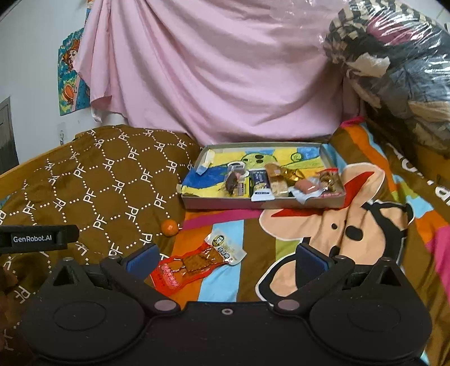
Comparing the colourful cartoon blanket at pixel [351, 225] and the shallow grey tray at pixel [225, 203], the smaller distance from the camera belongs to the colourful cartoon blanket.
